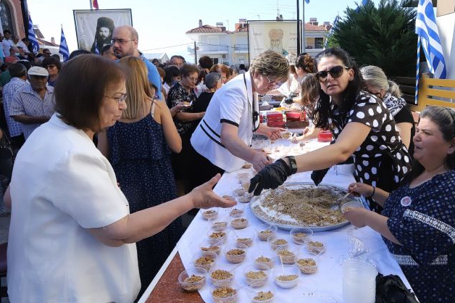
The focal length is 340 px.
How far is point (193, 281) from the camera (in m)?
1.41
